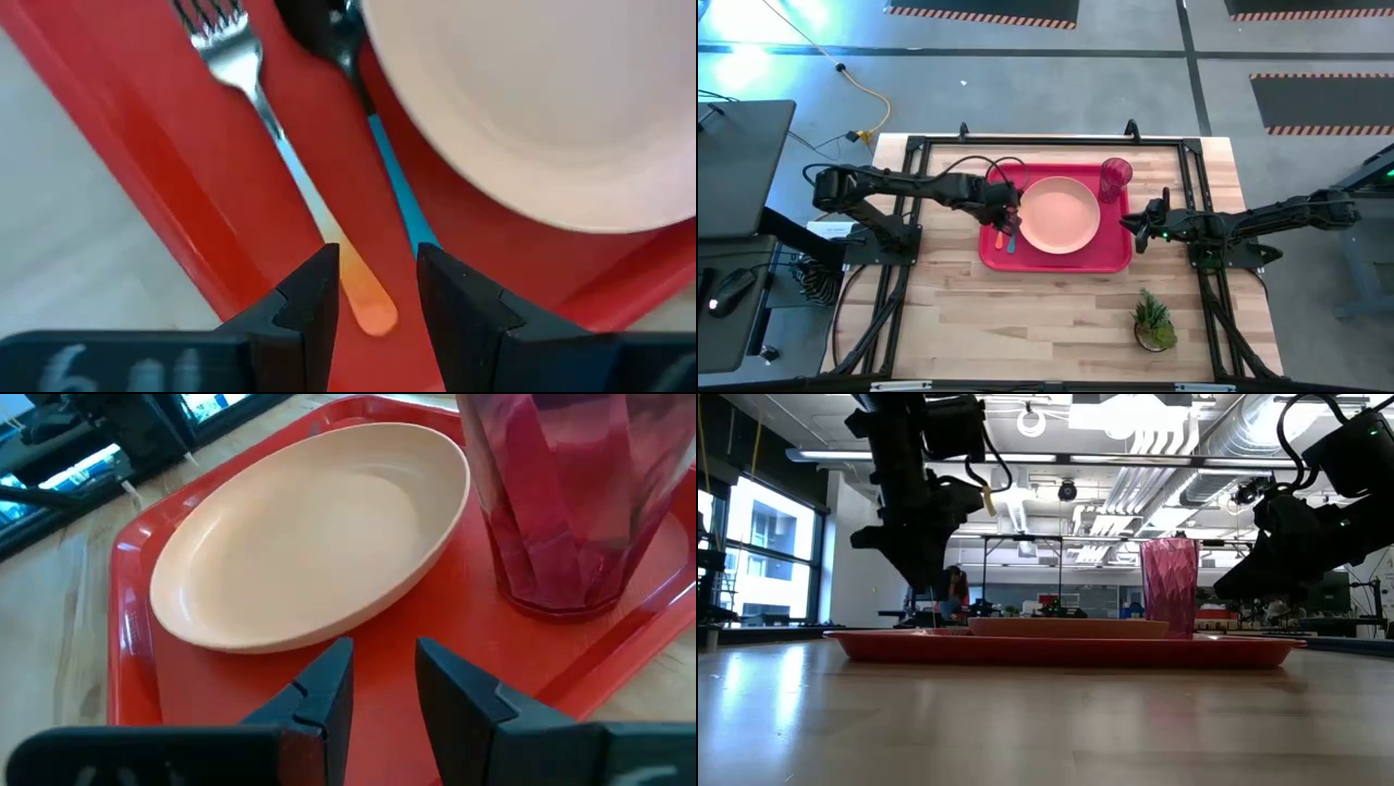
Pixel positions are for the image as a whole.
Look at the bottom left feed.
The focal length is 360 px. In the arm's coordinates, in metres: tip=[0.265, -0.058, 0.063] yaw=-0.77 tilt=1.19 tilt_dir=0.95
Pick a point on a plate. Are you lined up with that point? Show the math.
Plate: pixel (310, 547)
Where the gripper would land if lowered straight down: (437, 750)
Gap right in the picture: about -0.072 m
Gap up in the picture: about 0.164 m
Picture right, in the arm's axes = (cos(yaw), sin(yaw)) = (cos(-0.77), sin(-0.77)) = (0.718, -0.696)
Picture up, in the arm's axes = (-sin(yaw), cos(yaw)) = (0.696, 0.718)
Move = gap right * picture right + gap up * picture up = -0.072 * (0.718, -0.696) + 0.164 * (0.696, 0.718) = (0.062, 0.168) m
New position = tip + move = (0.265, -0.058) + (0.062, 0.168) = (0.327, 0.110) m
Distance to move = sqrt(0.062^2 + 0.168^2) = 0.179 m
Lined up (within 0.02 m)? 0.179 >= 0.02, so no
